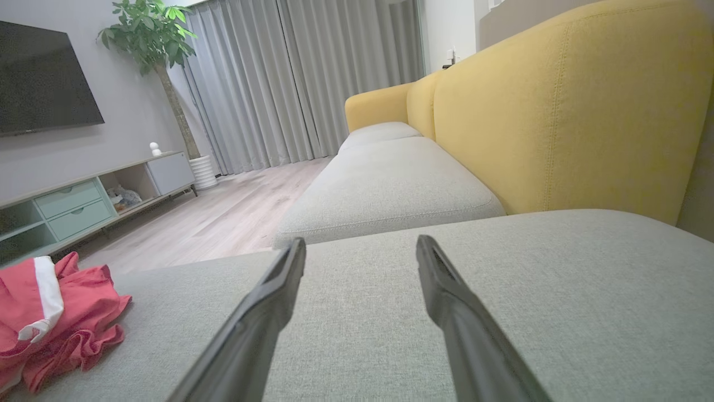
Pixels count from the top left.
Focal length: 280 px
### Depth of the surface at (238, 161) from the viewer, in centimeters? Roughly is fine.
383

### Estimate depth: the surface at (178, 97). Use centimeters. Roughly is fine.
317

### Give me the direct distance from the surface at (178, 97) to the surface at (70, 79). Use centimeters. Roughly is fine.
122

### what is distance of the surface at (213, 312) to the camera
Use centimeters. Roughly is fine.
33

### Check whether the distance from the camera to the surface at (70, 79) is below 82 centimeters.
No

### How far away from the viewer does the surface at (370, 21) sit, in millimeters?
3104

